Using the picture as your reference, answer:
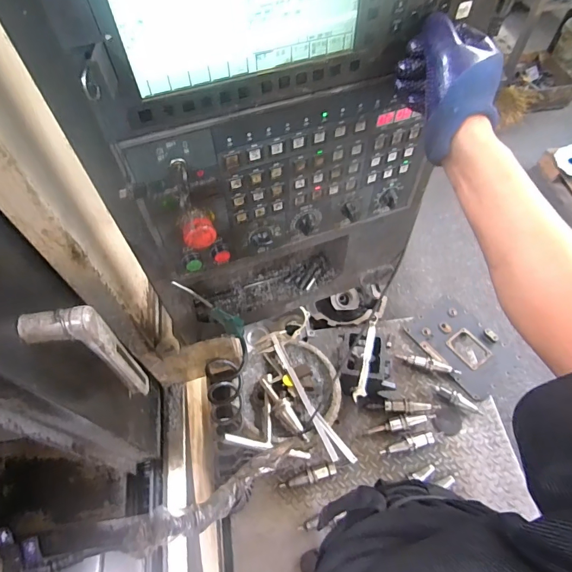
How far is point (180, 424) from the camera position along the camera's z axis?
89.5 cm

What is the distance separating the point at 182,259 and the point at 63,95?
9.95 inches

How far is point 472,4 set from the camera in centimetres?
39.3

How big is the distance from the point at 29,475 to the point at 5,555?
43.88 inches

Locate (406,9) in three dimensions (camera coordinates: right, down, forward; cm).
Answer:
(11.5, -26.4, 37.5)

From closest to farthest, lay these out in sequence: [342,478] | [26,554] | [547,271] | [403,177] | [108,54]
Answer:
[108,54] → [547,271] → [26,554] → [403,177] → [342,478]

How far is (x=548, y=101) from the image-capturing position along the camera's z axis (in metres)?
2.270

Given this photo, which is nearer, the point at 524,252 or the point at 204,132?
the point at 524,252

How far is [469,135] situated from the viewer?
361 mm

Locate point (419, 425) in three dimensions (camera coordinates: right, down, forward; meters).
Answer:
(0.448, 0.468, 1.317)

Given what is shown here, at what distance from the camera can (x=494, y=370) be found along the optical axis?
139.7 cm

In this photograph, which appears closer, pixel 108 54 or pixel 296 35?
pixel 108 54

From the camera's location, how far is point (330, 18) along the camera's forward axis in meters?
0.360

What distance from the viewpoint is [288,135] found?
0.445m

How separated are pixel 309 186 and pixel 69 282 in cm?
36.1

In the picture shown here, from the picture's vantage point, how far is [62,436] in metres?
0.616

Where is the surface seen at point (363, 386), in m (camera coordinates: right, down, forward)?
(0.240, 0.310, 1.219)

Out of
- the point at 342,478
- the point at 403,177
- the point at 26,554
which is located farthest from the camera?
the point at 342,478

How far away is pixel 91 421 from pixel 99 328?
23.2 centimetres

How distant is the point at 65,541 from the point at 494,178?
4.580 feet

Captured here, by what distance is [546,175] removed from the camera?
205.7 cm

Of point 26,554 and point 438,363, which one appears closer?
point 26,554

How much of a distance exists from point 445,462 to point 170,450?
0.891 meters
